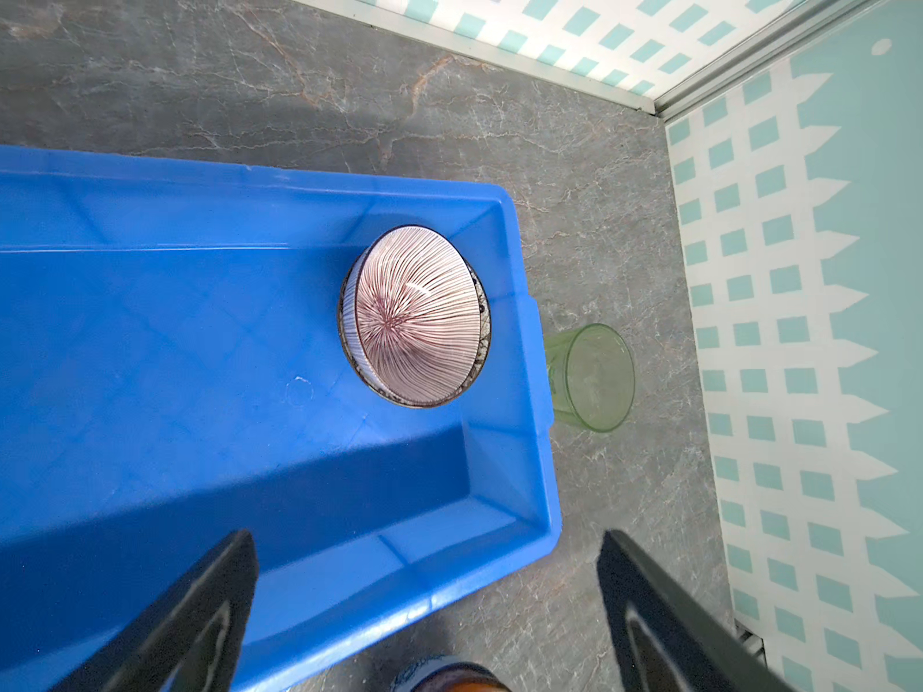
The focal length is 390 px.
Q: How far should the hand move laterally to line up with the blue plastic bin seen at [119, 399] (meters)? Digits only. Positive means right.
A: -0.188
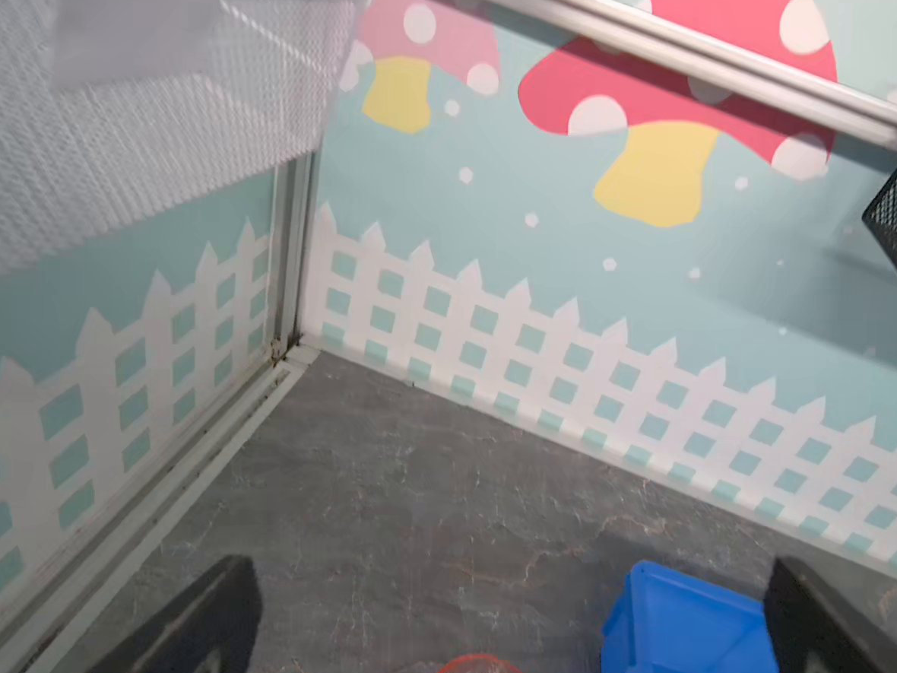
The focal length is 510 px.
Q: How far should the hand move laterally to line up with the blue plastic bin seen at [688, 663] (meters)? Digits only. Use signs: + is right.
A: 0.155
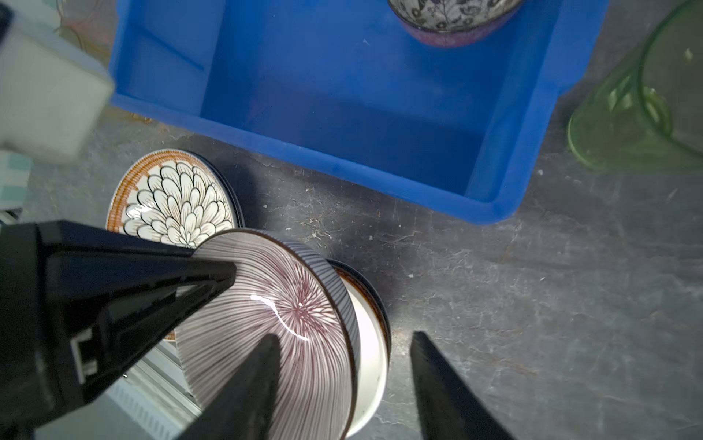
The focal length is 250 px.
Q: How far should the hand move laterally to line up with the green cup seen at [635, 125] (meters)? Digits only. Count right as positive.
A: 0.155
